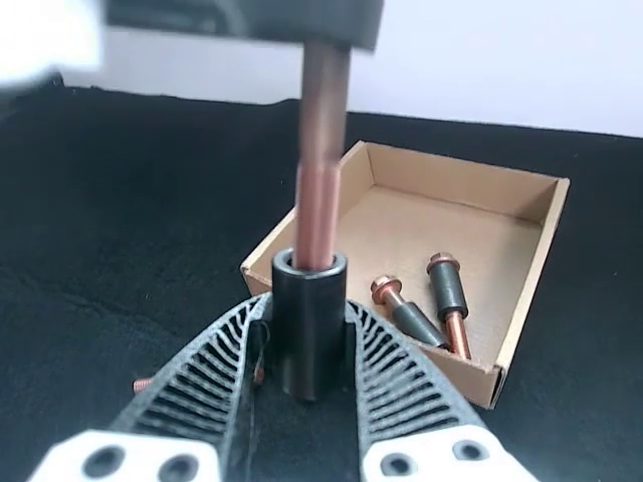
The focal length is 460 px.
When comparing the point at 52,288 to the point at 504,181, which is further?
the point at 52,288

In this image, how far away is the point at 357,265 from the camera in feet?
1.035

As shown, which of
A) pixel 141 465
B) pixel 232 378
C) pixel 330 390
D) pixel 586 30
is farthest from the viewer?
pixel 586 30

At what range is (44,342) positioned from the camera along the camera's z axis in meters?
0.322

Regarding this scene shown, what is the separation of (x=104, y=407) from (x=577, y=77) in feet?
1.373

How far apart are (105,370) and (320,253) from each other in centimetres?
24.8

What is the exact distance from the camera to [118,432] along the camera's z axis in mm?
81

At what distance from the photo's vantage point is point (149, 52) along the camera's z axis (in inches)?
21.74

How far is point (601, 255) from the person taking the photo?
0.296m

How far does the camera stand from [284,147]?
449 millimetres

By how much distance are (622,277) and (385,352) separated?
0.246 meters

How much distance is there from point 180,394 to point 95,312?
27.7cm

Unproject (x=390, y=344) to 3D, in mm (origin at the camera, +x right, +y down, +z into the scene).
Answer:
(17, 26, 108)

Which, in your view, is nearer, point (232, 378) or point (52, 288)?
point (232, 378)

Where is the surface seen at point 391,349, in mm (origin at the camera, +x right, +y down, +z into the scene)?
(17, 27, 106)

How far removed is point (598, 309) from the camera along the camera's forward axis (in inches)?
10.57

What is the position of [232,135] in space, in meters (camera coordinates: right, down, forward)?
(-0.090, -0.107, 0.486)

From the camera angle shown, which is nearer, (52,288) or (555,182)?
(555,182)

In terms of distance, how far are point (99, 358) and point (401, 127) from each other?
323mm

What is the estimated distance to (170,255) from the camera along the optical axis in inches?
14.19

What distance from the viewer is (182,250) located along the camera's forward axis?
1.188 ft

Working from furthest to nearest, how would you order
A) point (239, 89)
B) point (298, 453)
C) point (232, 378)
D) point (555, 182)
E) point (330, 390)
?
point (239, 89) > point (555, 182) > point (298, 453) > point (330, 390) > point (232, 378)

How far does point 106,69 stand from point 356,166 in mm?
432
